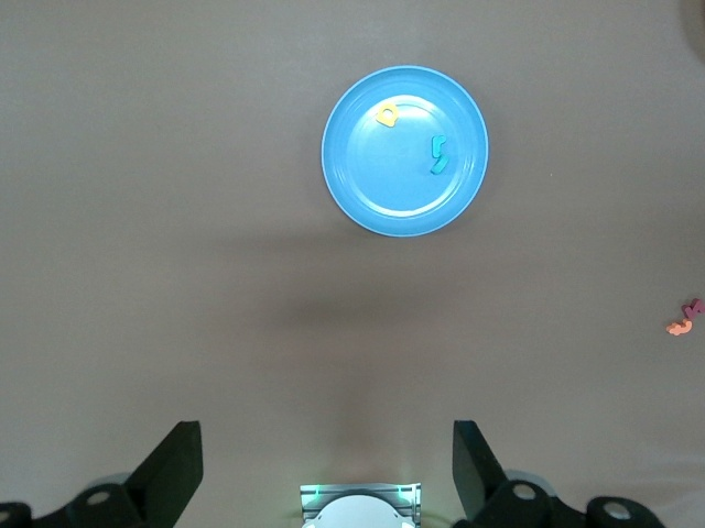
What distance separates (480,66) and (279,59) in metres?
0.236

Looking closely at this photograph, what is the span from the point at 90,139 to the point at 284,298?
31.1 centimetres

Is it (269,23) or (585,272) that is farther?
(585,272)

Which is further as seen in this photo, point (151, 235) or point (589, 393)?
point (589, 393)

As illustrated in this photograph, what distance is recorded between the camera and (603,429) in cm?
65.0

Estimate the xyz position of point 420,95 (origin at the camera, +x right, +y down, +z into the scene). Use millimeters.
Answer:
(75, -204, 499)

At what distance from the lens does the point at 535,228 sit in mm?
557

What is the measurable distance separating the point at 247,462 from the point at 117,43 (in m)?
0.601

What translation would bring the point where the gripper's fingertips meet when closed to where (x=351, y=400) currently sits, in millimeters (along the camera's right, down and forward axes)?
(4, 134, 467)

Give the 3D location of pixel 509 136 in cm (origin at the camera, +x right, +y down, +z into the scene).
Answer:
(18.9, -16.2, 52.2)

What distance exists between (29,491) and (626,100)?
1.030 m

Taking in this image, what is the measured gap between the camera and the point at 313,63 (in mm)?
496

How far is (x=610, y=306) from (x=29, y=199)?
0.787 m

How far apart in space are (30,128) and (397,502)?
0.742m

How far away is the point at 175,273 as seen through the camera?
22.51 inches

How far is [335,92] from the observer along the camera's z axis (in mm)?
506

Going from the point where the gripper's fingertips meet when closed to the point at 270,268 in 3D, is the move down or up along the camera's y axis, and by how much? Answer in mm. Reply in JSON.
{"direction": "up", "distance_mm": 62}

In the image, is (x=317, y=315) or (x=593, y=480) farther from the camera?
(x=593, y=480)

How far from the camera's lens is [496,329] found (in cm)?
59.8

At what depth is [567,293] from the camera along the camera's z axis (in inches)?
22.99

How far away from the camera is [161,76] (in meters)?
0.500

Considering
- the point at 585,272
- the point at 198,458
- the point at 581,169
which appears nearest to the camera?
the point at 198,458

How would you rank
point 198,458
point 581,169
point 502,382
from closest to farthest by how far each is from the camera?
point 198,458
point 581,169
point 502,382

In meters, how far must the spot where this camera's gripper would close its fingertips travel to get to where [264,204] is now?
0.421

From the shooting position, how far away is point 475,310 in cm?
59.0

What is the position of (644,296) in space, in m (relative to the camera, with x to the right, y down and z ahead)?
(0.400, 0.038, 0.586)

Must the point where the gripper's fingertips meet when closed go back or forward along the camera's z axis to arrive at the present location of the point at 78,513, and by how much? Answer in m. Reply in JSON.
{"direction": "back", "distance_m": 0.066}
